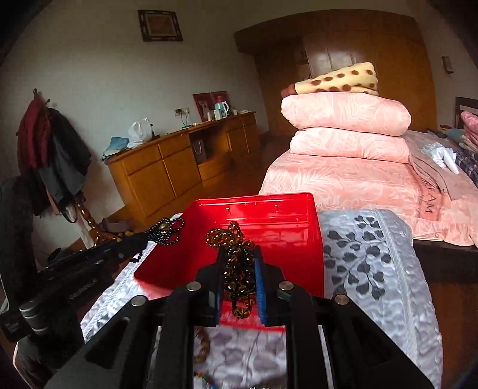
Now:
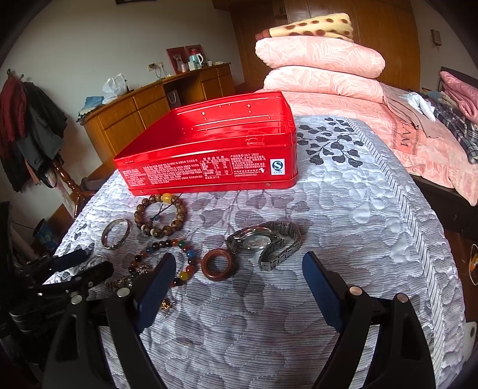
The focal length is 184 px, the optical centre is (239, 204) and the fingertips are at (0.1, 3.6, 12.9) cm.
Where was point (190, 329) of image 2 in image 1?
out of view
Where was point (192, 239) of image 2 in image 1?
[214, 374]
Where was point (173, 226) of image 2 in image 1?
[197, 358]
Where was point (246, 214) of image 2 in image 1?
[264, 359]
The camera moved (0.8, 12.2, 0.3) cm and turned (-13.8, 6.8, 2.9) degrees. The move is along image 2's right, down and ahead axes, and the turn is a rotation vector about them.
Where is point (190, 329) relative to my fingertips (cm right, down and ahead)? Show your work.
Match in image 1: out of view, so can't triangulate
Estimated depth: about 11.3 cm
Right of the camera: about -3.7 cm
Down from the camera: about 9.5 cm
From the fingertips = (right, down, depth) - fingertips = (-3.7, 9.5, 11.3) - (0.1, 3.6, 12.9) = (-3.8, 5.9, -1.6) cm
Between the fingers? no
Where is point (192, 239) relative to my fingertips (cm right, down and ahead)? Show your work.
Match in image 1: (214, 374)
Lens distortion: too large to triangulate
Estimated depth: about 17.7 cm
Right of the camera: about -4.6 cm
Down from the camera: about 3.5 cm
From the fingertips = (right, down, depth) - fingertips = (-4.6, 3.5, 17.7) - (0.1, 3.6, 12.9) = (-4.7, -0.1, 4.8) cm
Between the fingers? no
